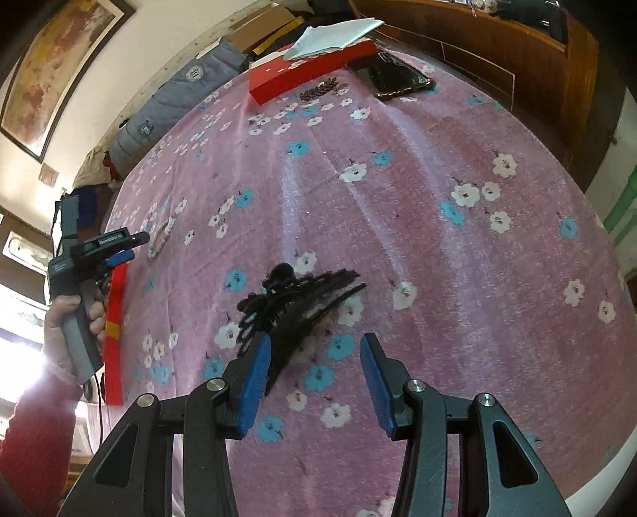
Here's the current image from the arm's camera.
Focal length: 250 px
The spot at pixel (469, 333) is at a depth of 13.1 cm.
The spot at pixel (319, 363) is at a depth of 16.7 cm.
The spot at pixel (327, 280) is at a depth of 17.2 cm.
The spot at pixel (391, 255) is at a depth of 17.1 cm.
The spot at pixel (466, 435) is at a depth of 5.8 cm.
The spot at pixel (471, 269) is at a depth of 14.3 cm.
